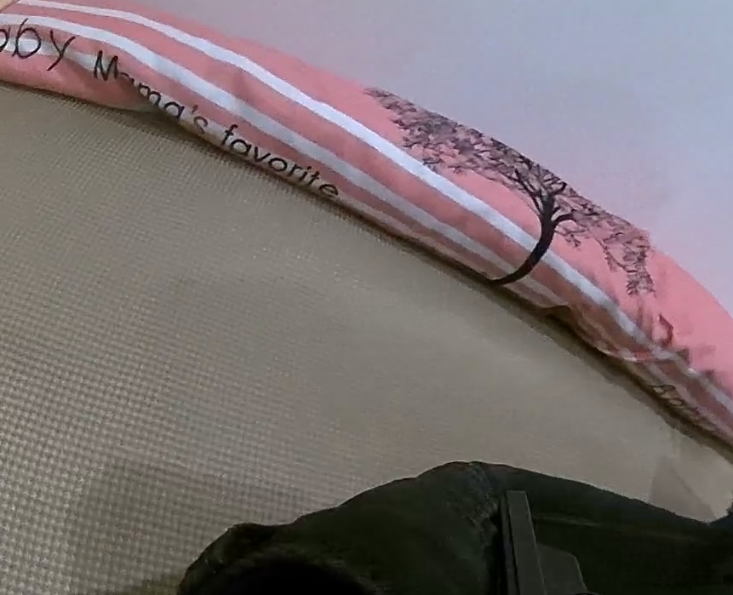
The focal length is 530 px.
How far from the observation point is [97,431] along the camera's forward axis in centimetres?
16.7

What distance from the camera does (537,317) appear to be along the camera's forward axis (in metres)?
0.363

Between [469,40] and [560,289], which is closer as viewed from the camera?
[560,289]

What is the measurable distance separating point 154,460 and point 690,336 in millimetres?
372

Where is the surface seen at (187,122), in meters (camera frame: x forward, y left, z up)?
(0.254, 0.096, 0.092)

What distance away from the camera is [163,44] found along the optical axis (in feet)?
0.769

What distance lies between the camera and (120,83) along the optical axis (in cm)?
23.4

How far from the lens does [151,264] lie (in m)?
0.218

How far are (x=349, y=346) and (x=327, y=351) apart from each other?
0.54 inches

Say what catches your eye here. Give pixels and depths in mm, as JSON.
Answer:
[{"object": "tree", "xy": [471, 167], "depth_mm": 293}]

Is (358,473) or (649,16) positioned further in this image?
(649,16)

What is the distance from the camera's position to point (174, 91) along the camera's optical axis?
0.242 meters

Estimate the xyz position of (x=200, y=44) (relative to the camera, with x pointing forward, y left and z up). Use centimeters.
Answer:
(24.3, 9.1, 13.1)

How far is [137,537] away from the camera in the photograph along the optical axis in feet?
0.503

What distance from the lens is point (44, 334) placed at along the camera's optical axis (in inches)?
6.85

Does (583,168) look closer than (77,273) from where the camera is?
No

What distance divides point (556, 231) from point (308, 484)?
0.208 metres

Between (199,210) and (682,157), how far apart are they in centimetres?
43.3
